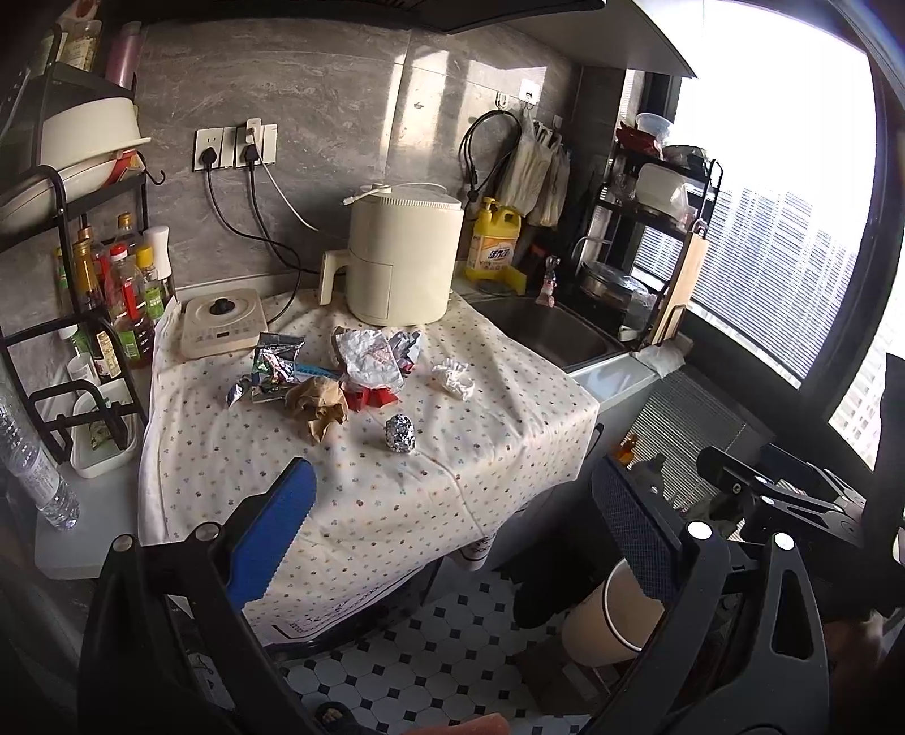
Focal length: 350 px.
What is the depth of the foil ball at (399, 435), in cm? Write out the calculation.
True size ~ 4.8 cm
Edges: (397, 414), (402, 452)
Size in pixels = sqrt((402 - 397)**2 + (452 - 414)**2) = 38 px
Depth = focal length * true size / size in pixels = 350 * 4.8 / 38 = 44.2 cm
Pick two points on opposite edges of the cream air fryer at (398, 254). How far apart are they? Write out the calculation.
True size ~ 21.3 cm
Edges: (347, 245), (455, 264)
Size in pixels = sqrt((455 - 347)**2 + (264 - 245)**2) = 110 px
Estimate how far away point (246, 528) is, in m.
0.071
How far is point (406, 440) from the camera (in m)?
0.414
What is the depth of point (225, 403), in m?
0.428
